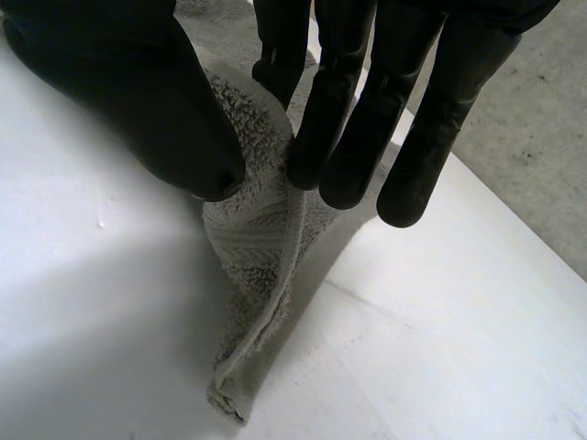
<question>Pixel (249, 404) from pixel (103, 368), distance? Report lengths in centimetres.</question>
<answer>5.9</answer>
<question>Pixel (89, 126) from pixel (115, 282), distance? Report lengths in centimetres.</question>
<answer>10.1</answer>
<question>Pixel (16, 236) from pixel (533, 159), distance? Report lengths in centimetres.</question>
<answer>66.3</answer>
<question>For pixel (319, 376) and pixel (249, 404), how much farther from the camera is the first? Report lengths in centimetres.</question>
<answer>2.7</answer>
<question>Guess how far pixel (533, 159) is from the lens. Report lengths in centimetres.</question>
<answer>57.0</answer>
